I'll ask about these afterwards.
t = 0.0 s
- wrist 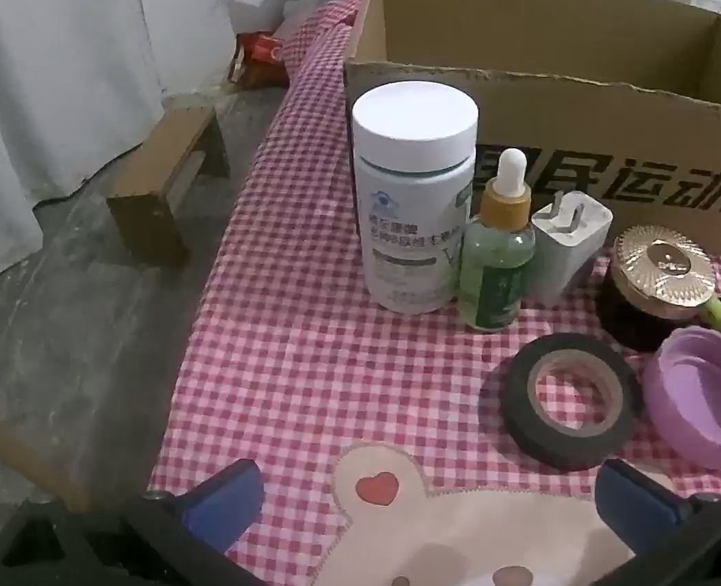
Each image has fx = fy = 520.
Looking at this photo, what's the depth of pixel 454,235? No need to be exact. Estimated at 23 centimeters.
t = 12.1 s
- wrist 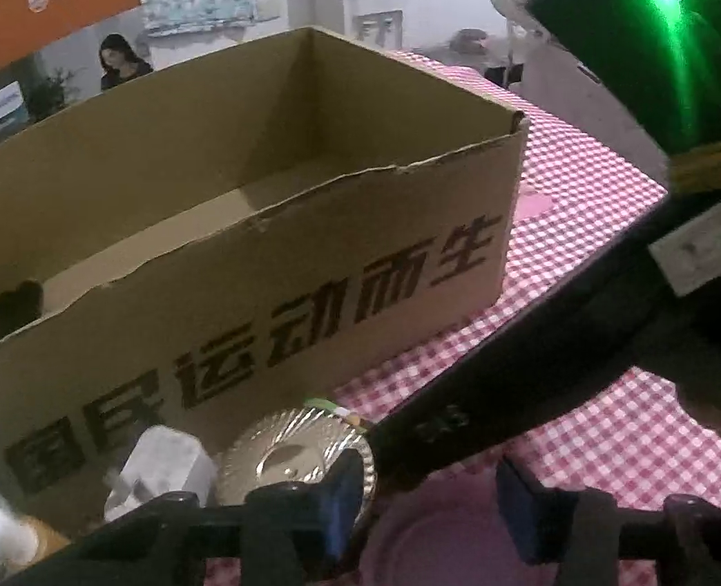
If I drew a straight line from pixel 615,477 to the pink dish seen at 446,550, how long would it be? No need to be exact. Roughly 8 centimeters in a straight line.
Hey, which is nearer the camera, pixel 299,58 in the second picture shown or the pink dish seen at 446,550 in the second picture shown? The pink dish seen at 446,550 in the second picture shown is in front.
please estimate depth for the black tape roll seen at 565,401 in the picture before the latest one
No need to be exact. That's 22 centimeters.
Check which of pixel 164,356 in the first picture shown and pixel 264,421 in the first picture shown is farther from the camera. Pixel 164,356 in the first picture shown is the farther one.
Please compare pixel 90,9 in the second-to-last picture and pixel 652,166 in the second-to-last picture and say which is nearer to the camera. Pixel 652,166 in the second-to-last picture is closest.
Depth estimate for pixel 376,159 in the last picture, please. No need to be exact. 32 centimeters, roughly.
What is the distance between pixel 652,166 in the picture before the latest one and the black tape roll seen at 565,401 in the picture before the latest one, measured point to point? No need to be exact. Straight line: 13 centimeters.
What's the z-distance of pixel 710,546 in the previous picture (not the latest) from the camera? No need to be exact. Its depth is about 6 centimeters.
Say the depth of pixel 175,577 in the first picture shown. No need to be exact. Around 7 centimeters.
